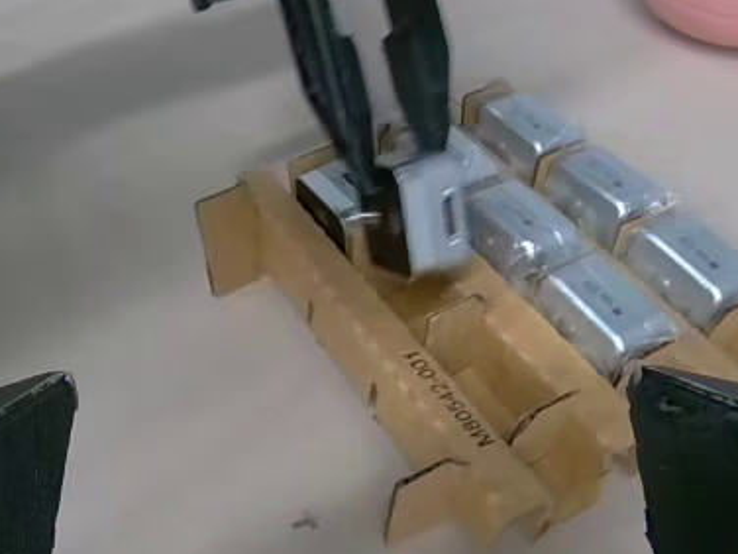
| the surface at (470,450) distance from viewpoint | 0.25 metres |
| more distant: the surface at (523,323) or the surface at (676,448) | the surface at (523,323) |
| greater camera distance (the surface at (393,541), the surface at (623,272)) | the surface at (623,272) |
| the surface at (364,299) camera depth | 0.29 metres |
